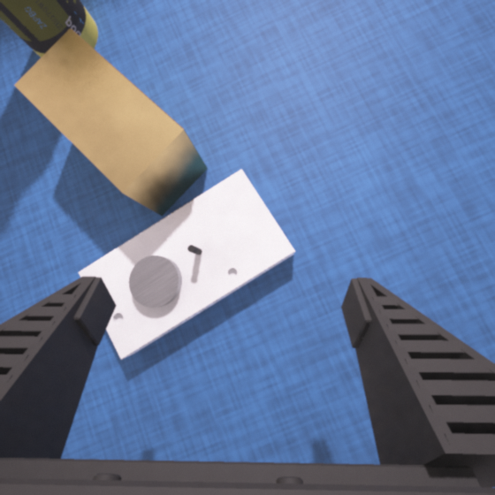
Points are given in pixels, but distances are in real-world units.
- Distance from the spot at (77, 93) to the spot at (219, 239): 12 centimeters
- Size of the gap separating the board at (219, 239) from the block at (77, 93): 1 centimeter
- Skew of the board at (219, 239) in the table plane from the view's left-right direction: 31 deg
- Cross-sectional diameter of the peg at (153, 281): 3 centimeters
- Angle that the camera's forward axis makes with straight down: 10 deg
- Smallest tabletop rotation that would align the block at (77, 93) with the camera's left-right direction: 44 deg
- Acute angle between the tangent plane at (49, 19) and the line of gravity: 0 deg
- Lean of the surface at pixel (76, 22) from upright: 0 deg
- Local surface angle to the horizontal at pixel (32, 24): 90 deg
